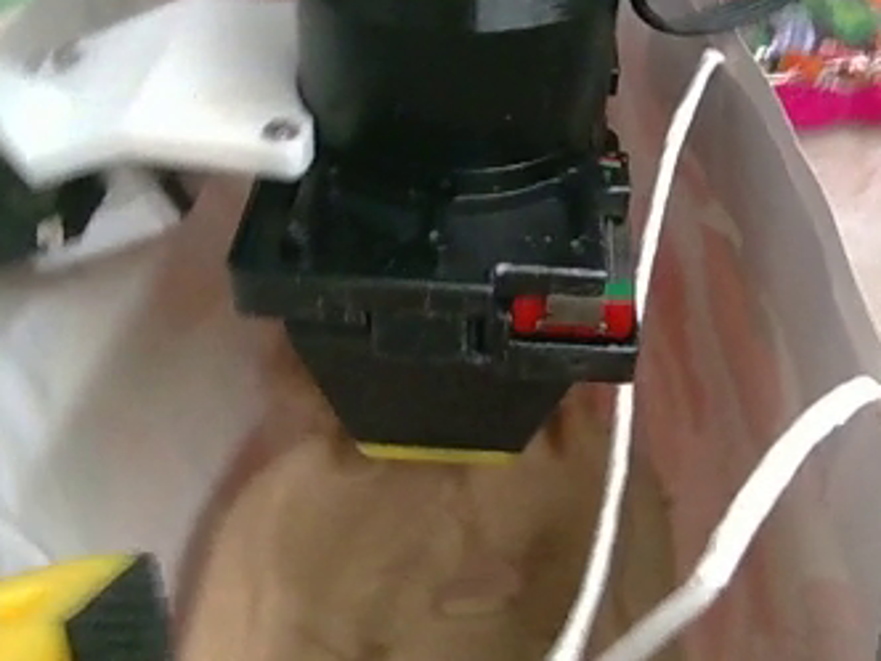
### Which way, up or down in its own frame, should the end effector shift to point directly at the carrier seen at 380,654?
Go down.

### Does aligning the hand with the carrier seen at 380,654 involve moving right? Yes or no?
no

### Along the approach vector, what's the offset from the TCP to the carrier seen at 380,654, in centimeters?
About 10.2 centimeters along the axis.

